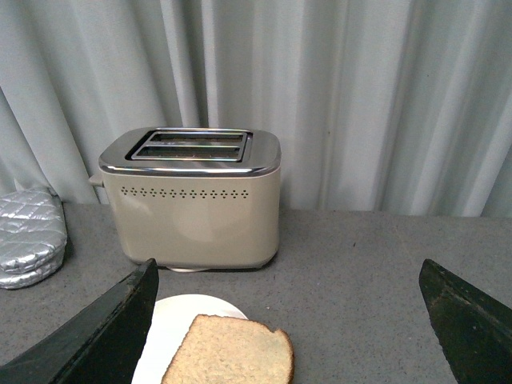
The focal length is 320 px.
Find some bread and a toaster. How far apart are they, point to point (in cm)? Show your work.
Bread: pixel (222, 350), depth ≈ 36.1 cm
Toaster: pixel (193, 192), depth ≈ 41.5 cm
Gap in the image plane ≈ 18.5 cm
Depth gap = 41.5 - 36.1 = 5.4 cm
Straight-line distance = √(gap in the image plane² + depth gap²) = √(18.5² + 5.4²) = 19.3 cm
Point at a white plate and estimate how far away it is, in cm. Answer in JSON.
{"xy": [174, 312], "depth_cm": 42.6}
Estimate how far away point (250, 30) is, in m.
0.537
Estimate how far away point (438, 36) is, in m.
0.512
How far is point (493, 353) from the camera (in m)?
0.072
